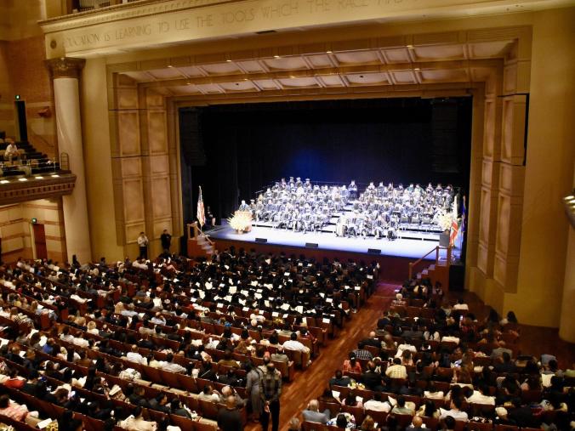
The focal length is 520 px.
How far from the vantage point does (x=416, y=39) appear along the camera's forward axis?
1238 centimetres

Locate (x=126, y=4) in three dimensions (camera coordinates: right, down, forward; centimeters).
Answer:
(-481, -629, 1538)

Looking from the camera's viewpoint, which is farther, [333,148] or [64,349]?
[333,148]

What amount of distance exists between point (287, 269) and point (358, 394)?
7448 millimetres

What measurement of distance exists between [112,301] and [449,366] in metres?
8.05

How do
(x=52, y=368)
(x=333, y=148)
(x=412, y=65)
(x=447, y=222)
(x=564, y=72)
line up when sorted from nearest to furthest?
(x=52, y=368), (x=564, y=72), (x=412, y=65), (x=447, y=222), (x=333, y=148)

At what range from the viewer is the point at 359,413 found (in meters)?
7.16

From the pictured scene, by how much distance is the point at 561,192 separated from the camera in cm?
1141

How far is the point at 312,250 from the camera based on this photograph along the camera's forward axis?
17.4m

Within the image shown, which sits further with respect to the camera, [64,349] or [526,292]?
[526,292]

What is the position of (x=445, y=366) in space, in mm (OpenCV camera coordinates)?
(2581, 2477, 8438)

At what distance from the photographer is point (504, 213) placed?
12586mm

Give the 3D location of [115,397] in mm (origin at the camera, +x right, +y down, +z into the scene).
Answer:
(-2578, 2724, 7719)

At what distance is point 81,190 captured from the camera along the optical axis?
18438 millimetres

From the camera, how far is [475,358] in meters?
8.84

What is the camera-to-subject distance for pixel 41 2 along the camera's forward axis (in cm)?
1859

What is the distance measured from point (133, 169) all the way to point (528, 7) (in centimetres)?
1333

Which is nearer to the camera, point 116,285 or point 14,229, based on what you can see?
point 116,285

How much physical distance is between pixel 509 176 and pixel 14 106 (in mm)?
18122

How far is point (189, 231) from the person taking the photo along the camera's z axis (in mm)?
19500

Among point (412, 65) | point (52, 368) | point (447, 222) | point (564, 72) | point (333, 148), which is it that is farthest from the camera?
point (333, 148)

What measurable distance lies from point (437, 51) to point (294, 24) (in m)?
3.62

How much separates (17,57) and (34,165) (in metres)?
4.83
